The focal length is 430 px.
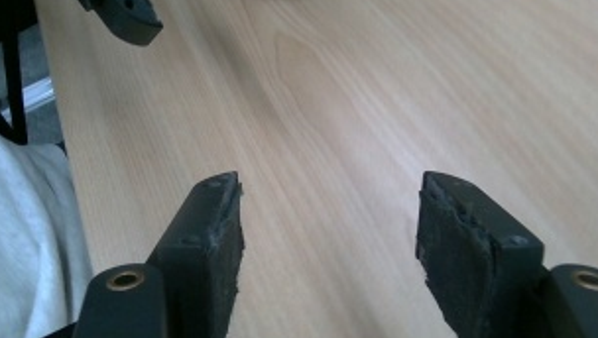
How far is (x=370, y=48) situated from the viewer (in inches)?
8.91

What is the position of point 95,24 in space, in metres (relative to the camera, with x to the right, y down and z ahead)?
(-0.131, -0.093, 0.276)

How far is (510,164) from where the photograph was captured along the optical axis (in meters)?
0.180

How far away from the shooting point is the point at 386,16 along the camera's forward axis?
9.32 inches

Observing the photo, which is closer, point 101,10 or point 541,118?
point 101,10

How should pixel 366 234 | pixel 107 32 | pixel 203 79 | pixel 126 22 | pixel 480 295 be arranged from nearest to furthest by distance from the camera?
pixel 480 295, pixel 126 22, pixel 366 234, pixel 203 79, pixel 107 32

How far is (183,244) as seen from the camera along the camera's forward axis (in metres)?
0.071

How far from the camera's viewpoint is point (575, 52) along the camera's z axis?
20.4 cm

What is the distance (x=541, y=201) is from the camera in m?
0.169

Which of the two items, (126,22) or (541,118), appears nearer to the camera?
(126,22)

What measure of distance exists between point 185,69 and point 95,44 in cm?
7.1

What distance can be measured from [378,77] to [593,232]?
114 mm

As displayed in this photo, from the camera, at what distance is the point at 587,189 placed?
0.169m

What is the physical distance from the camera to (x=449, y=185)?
0.309ft

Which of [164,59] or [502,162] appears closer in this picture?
[502,162]

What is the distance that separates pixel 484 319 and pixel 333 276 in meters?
0.096

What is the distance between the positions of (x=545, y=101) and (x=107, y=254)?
20.8 cm

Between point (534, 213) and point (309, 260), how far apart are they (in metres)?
0.090

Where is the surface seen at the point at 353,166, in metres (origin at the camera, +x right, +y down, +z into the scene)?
(0.024, -0.001, 0.191)

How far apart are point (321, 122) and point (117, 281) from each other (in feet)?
0.490

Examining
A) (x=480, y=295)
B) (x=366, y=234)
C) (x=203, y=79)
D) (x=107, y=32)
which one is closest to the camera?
(x=480, y=295)

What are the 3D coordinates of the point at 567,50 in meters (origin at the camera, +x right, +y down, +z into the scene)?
(0.128, -0.057, 0.206)

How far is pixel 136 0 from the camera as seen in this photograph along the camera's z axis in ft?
0.463
